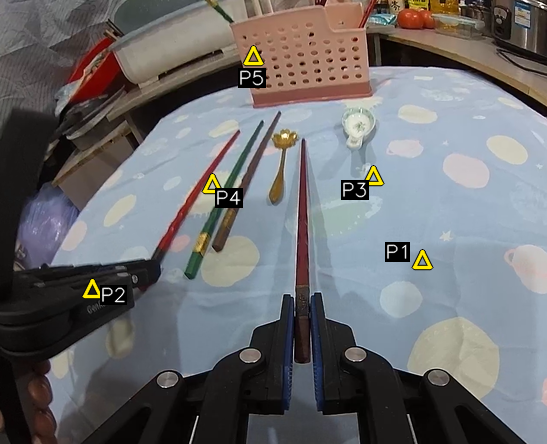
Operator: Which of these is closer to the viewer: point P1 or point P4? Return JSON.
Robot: {"answer": "point P1"}
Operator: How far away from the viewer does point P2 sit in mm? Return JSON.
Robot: {"answer_mm": 94}
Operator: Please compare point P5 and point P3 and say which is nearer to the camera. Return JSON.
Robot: {"answer": "point P3"}
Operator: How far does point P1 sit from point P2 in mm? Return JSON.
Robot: {"answer_mm": 182}
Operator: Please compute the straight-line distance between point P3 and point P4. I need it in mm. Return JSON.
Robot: {"answer_mm": 158}
